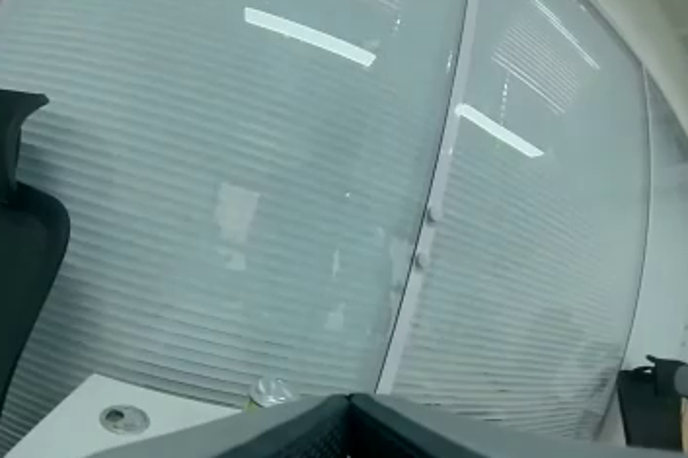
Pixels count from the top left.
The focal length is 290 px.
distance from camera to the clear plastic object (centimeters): 30.8
